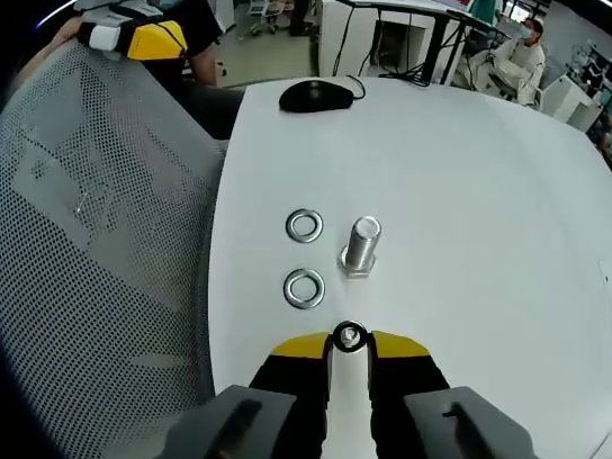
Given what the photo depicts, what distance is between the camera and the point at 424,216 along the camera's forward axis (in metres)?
0.226

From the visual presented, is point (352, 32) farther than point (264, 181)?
Yes

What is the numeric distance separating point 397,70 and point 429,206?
2284mm

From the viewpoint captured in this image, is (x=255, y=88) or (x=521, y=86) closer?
(x=255, y=88)

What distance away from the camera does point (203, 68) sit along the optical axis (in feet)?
2.240

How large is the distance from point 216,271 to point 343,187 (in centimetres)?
15.5

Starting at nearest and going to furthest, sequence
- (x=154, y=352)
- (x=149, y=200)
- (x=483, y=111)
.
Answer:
(x=154, y=352), (x=149, y=200), (x=483, y=111)

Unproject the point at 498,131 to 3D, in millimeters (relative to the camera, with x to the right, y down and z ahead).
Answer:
(348, -187, 304)

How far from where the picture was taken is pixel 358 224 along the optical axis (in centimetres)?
15.0

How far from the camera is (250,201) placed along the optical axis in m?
0.248

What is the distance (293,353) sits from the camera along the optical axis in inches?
3.27

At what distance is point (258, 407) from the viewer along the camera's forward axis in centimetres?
5.1

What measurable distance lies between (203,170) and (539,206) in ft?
1.546

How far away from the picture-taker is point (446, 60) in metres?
1.326

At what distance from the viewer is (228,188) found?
26.0 cm

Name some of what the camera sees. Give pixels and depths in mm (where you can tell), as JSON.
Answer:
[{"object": "grey mesh chair", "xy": [89, 242]}, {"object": "small dark washer", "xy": [350, 336], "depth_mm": 128}, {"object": "larger steel bolt", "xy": [360, 244], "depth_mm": 155}]

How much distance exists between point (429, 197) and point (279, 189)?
165 millimetres

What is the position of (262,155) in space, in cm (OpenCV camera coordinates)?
(-5.5, -9.0, 28.1)
